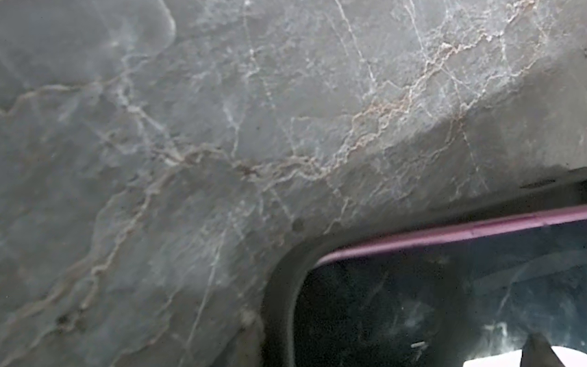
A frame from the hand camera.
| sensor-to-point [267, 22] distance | 11 centimeters. |
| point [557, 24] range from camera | 16 centimeters. |
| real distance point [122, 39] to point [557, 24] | 16 centimeters. |
